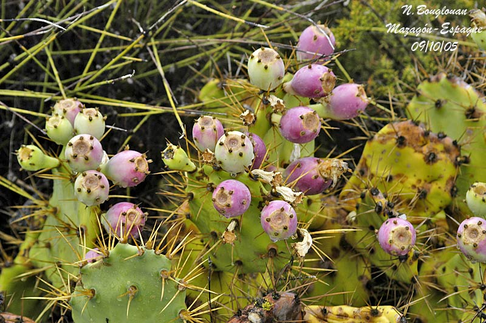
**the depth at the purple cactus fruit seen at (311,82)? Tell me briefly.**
Somewhere near 0.808 metres.

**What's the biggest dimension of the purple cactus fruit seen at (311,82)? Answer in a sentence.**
That's around 0.049 metres.

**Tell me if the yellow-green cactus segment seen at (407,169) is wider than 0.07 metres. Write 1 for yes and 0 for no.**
1

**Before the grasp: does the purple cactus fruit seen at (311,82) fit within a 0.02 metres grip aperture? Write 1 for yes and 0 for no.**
0

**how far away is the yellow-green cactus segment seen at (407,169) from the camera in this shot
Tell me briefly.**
0.929 metres or so.

